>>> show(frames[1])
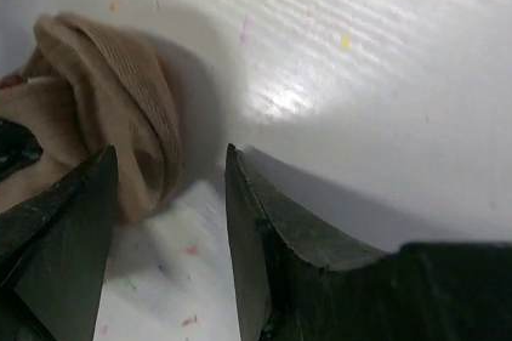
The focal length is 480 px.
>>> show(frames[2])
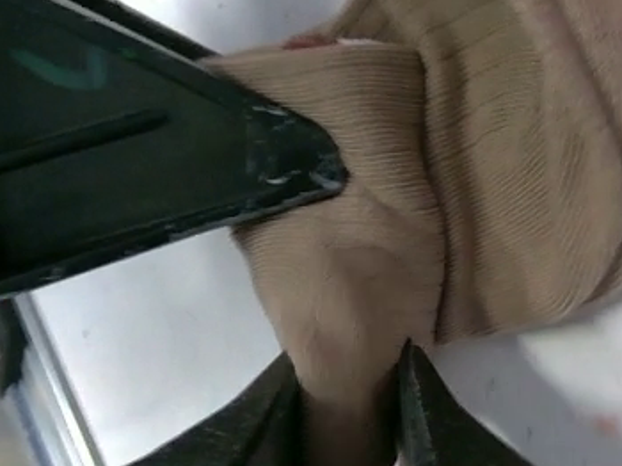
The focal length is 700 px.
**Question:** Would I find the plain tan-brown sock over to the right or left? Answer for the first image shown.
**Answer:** Left.

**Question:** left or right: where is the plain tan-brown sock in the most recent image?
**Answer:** Right.

